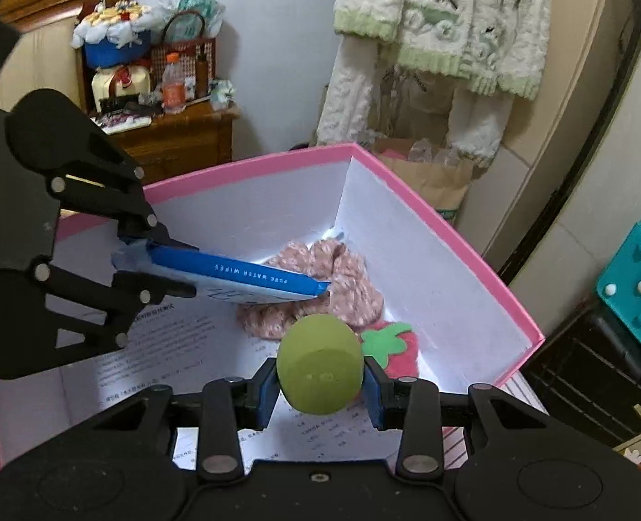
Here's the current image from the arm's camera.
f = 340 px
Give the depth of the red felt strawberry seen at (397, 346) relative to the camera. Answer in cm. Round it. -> 23 cm
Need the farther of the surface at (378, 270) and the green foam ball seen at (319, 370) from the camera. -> The surface at (378, 270)
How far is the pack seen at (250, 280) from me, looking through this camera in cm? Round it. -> 18 cm
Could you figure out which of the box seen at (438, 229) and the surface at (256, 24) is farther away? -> The surface at (256, 24)
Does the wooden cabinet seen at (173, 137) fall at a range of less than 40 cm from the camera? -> No
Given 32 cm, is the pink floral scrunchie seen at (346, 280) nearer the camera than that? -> Yes
